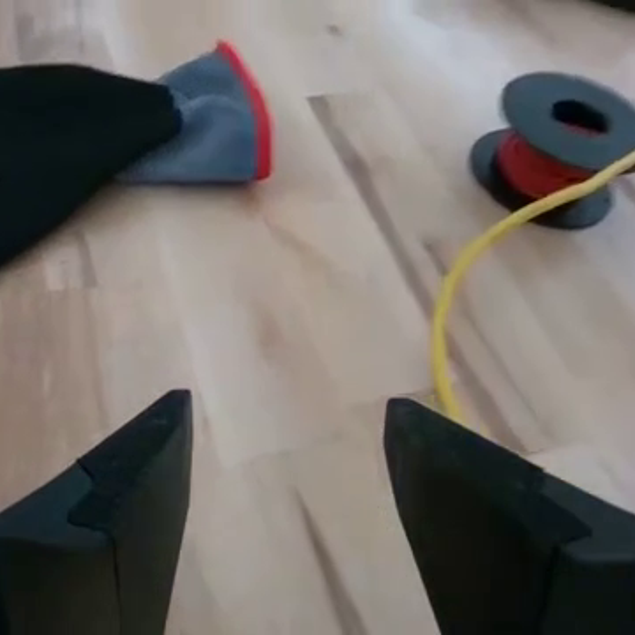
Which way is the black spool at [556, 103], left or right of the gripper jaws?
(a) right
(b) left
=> a
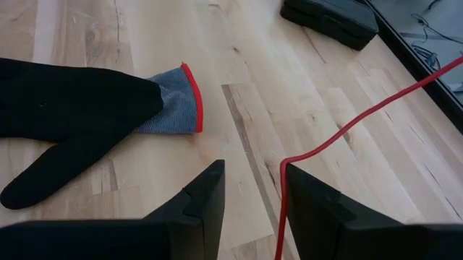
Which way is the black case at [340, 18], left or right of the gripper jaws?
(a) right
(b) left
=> a
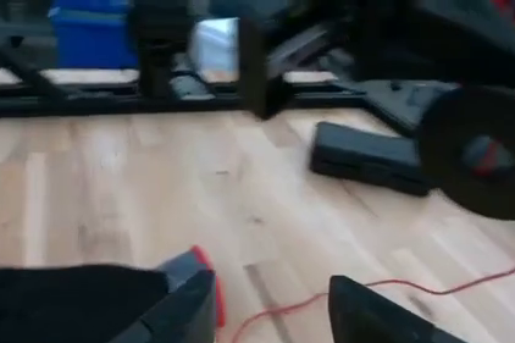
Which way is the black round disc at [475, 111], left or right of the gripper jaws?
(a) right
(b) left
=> a
